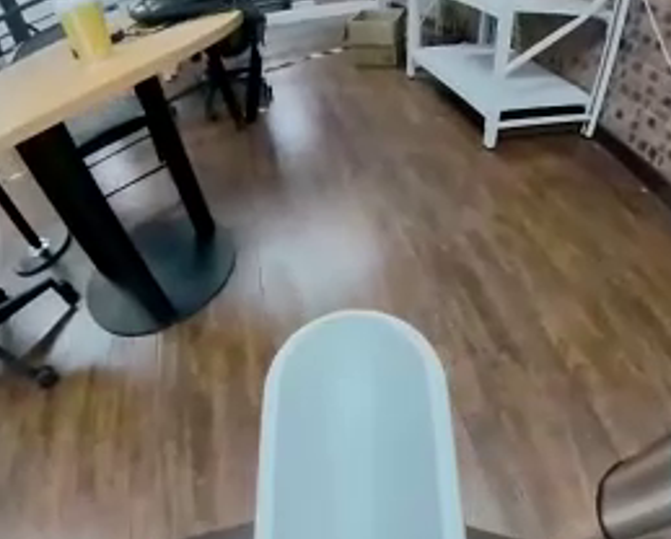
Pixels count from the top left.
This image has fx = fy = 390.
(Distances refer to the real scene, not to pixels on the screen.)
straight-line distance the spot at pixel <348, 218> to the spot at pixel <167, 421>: 0.89 m
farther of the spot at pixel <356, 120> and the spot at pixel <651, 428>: the spot at pixel <356, 120>
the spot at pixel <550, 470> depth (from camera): 0.74 m
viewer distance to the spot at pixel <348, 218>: 1.40 m
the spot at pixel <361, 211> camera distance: 1.43 m
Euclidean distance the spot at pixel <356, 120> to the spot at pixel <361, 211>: 0.75 m
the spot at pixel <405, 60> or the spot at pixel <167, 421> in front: the spot at pixel <167, 421>
